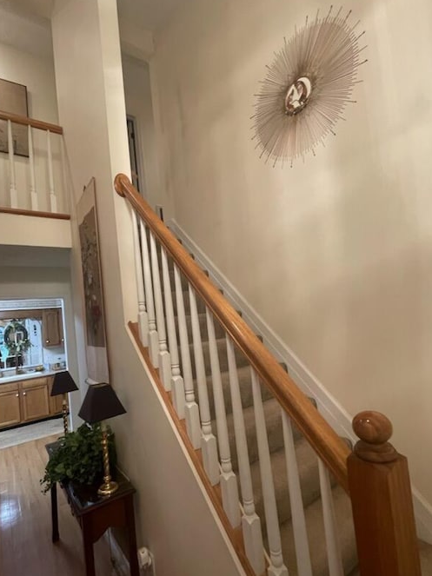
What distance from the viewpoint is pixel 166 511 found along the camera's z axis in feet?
4.43

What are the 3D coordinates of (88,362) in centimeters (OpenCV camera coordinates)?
(-101, 59, 233)

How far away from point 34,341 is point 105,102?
590cm

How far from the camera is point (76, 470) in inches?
64.7

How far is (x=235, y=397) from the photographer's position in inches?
39.1

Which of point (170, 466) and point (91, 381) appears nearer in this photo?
point (170, 466)

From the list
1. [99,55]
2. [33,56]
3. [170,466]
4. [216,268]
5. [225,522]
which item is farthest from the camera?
[33,56]

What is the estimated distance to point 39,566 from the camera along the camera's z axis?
6.36 feet

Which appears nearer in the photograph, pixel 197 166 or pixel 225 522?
pixel 225 522

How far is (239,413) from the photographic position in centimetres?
101

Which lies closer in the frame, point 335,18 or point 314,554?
point 314,554

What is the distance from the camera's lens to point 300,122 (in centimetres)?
203

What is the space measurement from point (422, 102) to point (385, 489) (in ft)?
5.64

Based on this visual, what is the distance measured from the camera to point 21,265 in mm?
3180

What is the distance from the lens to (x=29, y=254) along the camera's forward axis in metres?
2.77

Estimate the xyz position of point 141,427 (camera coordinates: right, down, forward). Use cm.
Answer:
(-39, 73, 153)

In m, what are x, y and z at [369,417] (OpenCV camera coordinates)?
(0.30, 0.26, 0.58)

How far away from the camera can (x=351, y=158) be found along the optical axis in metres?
1.76

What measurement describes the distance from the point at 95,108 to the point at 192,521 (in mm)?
2295

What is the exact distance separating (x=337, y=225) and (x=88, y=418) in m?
1.72

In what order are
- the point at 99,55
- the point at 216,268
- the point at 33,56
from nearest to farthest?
the point at 99,55 < the point at 216,268 < the point at 33,56

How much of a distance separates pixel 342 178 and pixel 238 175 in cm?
89

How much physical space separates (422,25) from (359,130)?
1.54 feet
